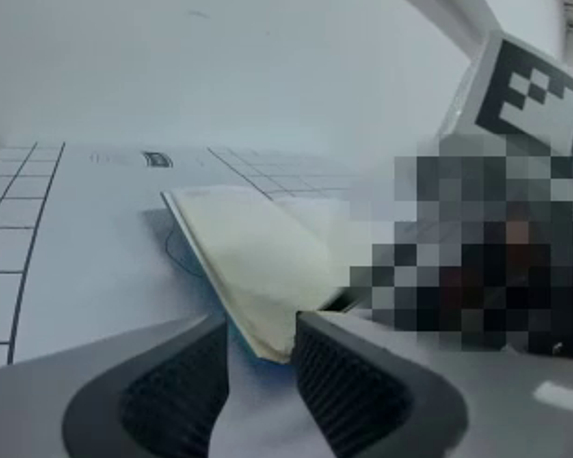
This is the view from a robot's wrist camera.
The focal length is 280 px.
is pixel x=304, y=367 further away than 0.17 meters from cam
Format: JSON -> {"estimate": false}
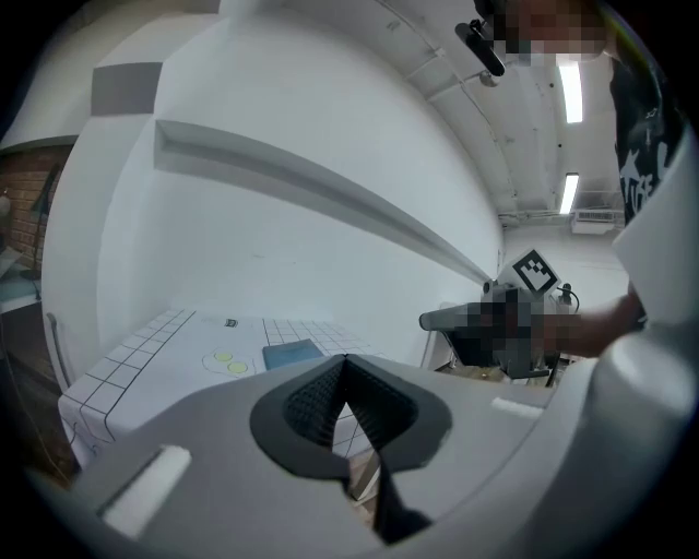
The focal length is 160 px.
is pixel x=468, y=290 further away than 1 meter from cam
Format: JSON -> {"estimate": true}
